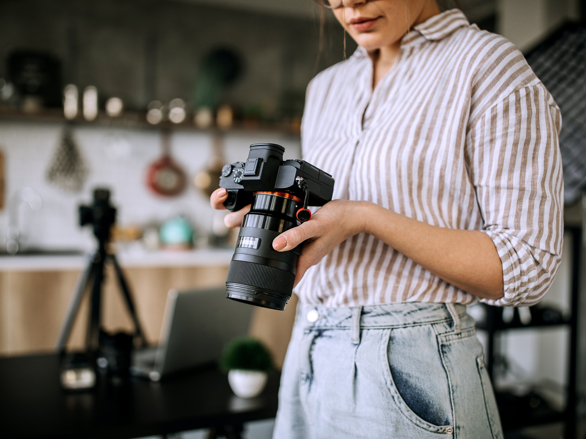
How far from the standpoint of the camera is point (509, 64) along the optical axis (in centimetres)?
63

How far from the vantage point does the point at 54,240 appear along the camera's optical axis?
3.55 m

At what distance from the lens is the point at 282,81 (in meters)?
4.07

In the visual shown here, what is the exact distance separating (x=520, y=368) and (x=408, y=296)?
2693 mm

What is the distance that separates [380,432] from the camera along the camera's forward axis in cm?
63

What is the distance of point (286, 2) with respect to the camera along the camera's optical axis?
12.5 feet

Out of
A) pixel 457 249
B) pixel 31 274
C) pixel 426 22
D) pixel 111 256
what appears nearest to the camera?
pixel 457 249

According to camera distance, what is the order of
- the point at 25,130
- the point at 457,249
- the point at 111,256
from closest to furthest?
the point at 457,249 < the point at 111,256 < the point at 25,130

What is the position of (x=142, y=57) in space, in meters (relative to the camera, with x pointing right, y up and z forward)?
(-1.15, 1.24, 3.70)

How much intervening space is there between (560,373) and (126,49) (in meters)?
3.74

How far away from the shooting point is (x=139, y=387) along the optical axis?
1.26 m

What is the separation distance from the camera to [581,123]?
4.53ft

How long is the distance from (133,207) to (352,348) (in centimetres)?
332

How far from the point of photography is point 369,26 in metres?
0.72

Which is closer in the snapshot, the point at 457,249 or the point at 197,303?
the point at 457,249

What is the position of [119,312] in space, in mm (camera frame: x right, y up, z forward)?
(-1090, -587, 3055)

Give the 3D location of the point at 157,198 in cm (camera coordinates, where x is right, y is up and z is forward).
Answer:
(-106, 16, 378)

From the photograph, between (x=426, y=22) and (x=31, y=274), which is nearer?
(x=426, y=22)

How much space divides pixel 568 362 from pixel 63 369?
1915 mm

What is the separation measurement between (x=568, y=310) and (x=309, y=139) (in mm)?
2502

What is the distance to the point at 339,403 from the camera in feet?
2.22

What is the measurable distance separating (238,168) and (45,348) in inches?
110

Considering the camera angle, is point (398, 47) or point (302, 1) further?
point (302, 1)
